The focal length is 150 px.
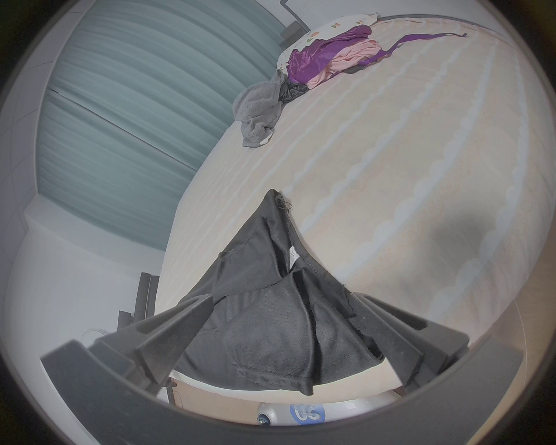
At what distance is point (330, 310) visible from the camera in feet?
0.387

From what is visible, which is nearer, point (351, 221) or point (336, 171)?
point (351, 221)

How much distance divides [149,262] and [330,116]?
2.776 meters

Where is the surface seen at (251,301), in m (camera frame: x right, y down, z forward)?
(-0.035, 0.102, 0.181)

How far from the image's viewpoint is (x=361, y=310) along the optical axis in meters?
0.073

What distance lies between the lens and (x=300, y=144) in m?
0.260

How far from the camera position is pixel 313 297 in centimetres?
13.4

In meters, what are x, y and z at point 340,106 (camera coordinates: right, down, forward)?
(0.115, -0.214, 0.223)

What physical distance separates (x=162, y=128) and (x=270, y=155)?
5.021 feet

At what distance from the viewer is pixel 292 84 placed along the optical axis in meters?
0.354

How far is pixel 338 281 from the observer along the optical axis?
0.439 feet

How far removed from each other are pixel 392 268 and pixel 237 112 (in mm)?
534

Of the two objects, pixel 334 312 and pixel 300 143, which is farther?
pixel 300 143

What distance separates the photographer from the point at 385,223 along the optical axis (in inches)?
4.74

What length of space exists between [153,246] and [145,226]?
447 millimetres

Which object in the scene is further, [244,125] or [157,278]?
[157,278]

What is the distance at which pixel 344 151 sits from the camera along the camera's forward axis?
7.22 inches

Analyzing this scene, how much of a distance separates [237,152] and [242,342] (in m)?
0.556

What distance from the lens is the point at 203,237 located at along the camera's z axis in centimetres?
42.8

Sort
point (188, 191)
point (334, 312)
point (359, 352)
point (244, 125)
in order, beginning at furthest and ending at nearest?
point (188, 191)
point (244, 125)
point (334, 312)
point (359, 352)

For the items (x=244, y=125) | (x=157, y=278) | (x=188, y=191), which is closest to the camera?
(x=244, y=125)

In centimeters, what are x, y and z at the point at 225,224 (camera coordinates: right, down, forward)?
(-12.5, 0.3, 34.7)

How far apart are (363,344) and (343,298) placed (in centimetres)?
4.3
